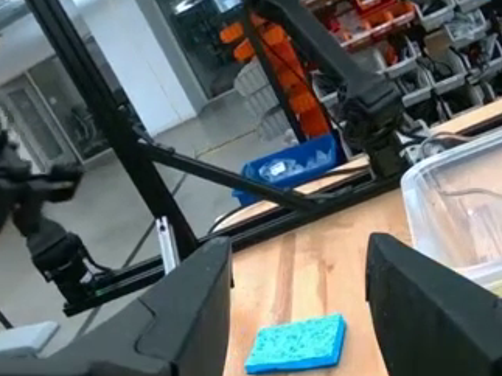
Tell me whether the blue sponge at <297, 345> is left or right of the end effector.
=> Right.
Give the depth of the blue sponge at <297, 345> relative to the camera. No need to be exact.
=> About 52 centimeters.
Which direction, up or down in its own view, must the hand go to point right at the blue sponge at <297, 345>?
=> Down.
